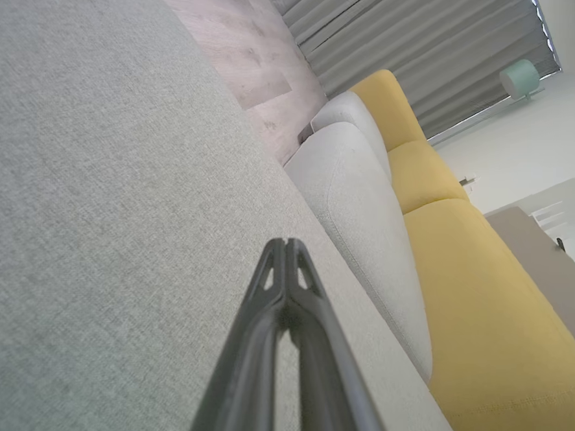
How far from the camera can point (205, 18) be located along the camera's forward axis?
1433 mm

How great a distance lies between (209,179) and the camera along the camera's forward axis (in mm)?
240

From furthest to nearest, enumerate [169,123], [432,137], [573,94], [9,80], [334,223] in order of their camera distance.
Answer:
[432,137]
[573,94]
[334,223]
[169,123]
[9,80]

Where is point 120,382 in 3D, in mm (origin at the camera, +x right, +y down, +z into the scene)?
(-69, 69, 127)

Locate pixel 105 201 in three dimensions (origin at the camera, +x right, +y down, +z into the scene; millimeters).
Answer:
(-92, -7, 158)

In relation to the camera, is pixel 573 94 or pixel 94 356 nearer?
pixel 94 356

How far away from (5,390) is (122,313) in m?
0.049

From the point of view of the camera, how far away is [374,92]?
2.656m

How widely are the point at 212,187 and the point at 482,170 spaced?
2.503 metres

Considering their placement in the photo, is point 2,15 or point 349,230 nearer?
point 2,15

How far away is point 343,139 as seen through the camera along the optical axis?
3.829 ft

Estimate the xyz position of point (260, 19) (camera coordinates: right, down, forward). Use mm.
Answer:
(-201, -1478, 2385)

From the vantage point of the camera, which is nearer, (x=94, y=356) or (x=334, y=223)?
(x=94, y=356)

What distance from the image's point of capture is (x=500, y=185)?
6.444ft

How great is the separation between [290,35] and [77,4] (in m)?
3.363

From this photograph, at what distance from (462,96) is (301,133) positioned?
7.508ft

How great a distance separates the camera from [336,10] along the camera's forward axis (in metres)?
3.148

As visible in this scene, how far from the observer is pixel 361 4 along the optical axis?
10.152 feet

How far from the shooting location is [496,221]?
172.9cm

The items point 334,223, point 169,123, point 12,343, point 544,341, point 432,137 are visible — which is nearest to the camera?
point 12,343

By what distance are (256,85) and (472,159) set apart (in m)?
1.835

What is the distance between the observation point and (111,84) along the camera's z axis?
201 mm

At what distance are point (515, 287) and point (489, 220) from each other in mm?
978
